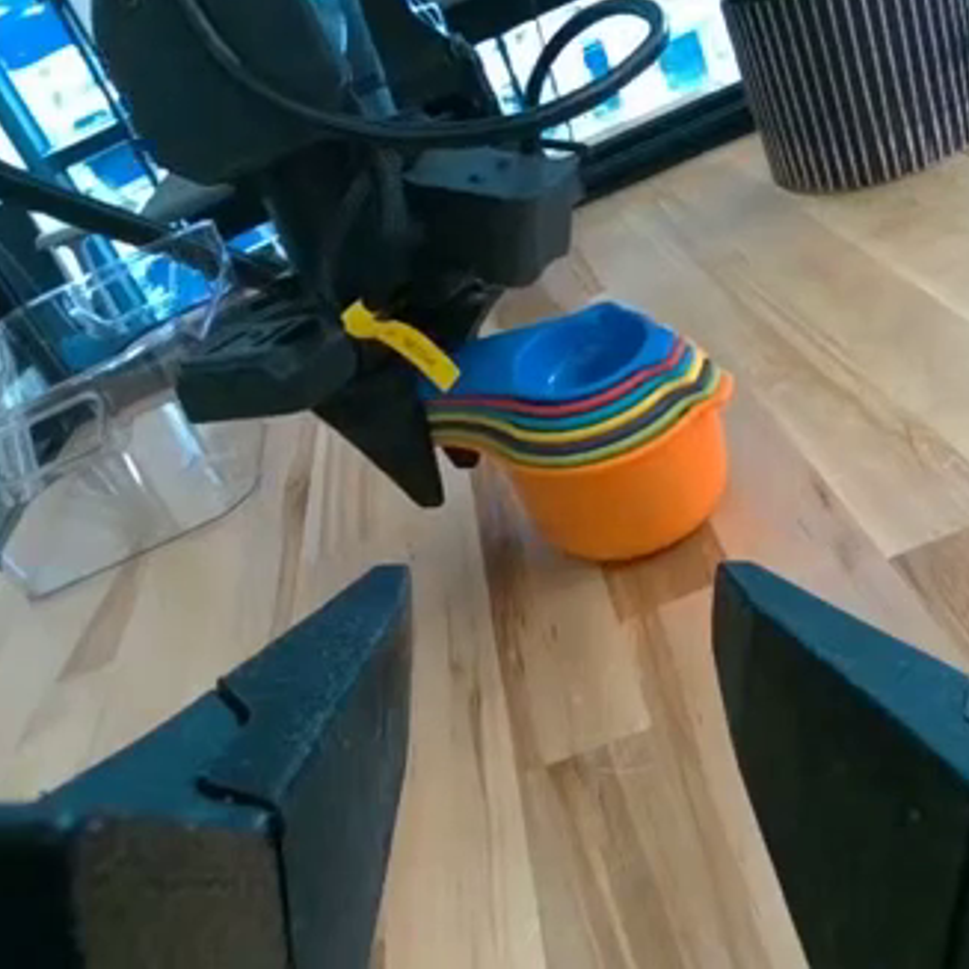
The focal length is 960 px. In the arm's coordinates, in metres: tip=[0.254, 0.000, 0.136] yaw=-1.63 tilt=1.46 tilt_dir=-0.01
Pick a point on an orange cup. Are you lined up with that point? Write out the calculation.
Orange cup: pixel (614, 511)
Spot straight below the gripper: below the picture
Error right in the picture ≈ -0.010 m
Error up in the picture ≈ 0.202 m
Picture right, in the arm's axes = (cos(yaw), sin(yaw)) = (cos(-1.63), sin(-1.63)) = (-0.059, -0.998)
Picture up, in the arm's axes = (-sin(yaw), cos(yaw)) = (0.998, -0.059)
Move = error right * picture right + error up * picture up = -0.010 * (-0.059, -0.998) + 0.202 * (0.998, -0.059) = (0.202, -0.002) m
Goal = tip + move = (0.254, 0.000) + (0.202, -0.002) = (0.456, -0.002) m
Distance to move = sqrt(0.202^2 + (-0.002)^2) = 0.202 m
Lined up (within 0.02 m)? 0.202 >= 0.02, so no
